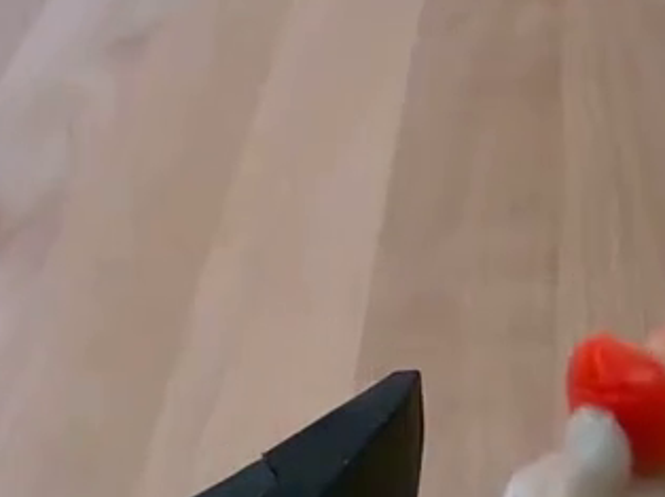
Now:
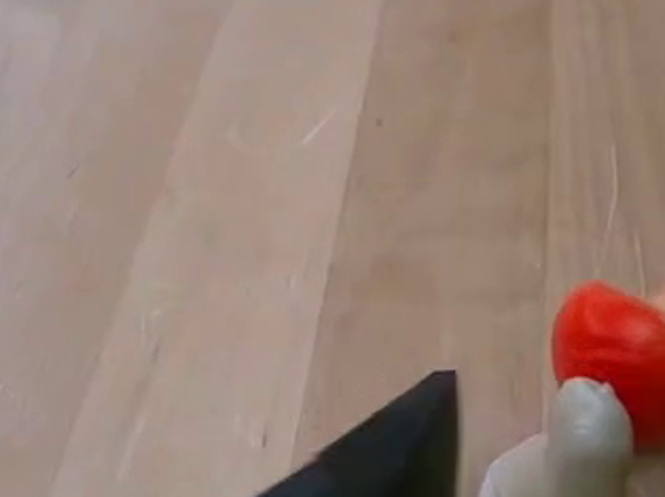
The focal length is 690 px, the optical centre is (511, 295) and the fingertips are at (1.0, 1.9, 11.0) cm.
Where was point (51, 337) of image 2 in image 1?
[128, 359]
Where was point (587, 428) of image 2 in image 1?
[593, 451]
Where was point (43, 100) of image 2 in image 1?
[108, 149]
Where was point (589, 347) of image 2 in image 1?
[597, 387]
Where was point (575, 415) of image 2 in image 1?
[583, 440]
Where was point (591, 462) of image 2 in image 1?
[596, 479]
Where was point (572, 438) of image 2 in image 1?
[580, 459]
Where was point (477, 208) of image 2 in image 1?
[497, 253]
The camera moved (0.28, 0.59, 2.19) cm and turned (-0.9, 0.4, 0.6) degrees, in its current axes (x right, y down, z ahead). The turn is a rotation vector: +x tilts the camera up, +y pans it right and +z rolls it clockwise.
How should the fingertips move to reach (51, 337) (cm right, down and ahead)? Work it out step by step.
In image 1: (128, 359)
Lens distortion: small
Without the rotation = (128, 359) rotated by (0.9, -0.4, -0.6) degrees = (123, 352)
Parallax in x = 123 - 51 = 72 px
Pixels from centre = 123 - 511 = -388 px
Depth = (focal length * move right - pixels from centre * move ahead) / parallax = (690 * 0.28 - (-388) * 2.19) / 72 = (193.2 - (-849.72)) / 72 = 1042.92 / 72 = 14.5 cm
Right of the camera = (x - centre x) * depth / focal length = (51 - 511) * 14.5 / 690 = -9.7 cm
Down from the camera = (y - centre y) * depth / focal length = (337 - 295) * 14.5 / 690 = 0.9 cm
Offset = (right, down, depth) - fingertips = (-9.7, 0.9, 14.5) - (1.0, 1.9, 11.0) = (-10.7, -1.0, 3.5) cm
Between the fingers? no
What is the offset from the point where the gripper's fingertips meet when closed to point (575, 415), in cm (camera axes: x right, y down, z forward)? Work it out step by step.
In image 1: (583, 440)
Lens distortion: small
Without the rotation = (583, 440) rotated by (0.9, -0.4, -0.6) degrees = (579, 428)
Parallax in y = 428 - 415 = 13 px
Pixels from centre = 428 - 295 = 133 px
Depth = (focal length * move down - pixels from centre * move ahead) / parallax = (690 * 0.59 - 133 * 2.19) / 13 = (407.1 - 291.27) / 13 = 115.83 / 13 = 8.9 cm
Right of the camera = (x - centre x) * depth / focal length = (575 - 511) * 8.9 / 690 = 0.8 cm
Down from the camera = (y - centre y) * depth / focal length = (415 - 295) * 8.9 / 690 = 1.5 cm
Offset = (right, down, depth) - fingertips = (0.8, 1.5, 8.9) - (1.0, 1.9, 11.0) = (-0.2, -0.4, -2.1) cm
Between the fingers? maybe
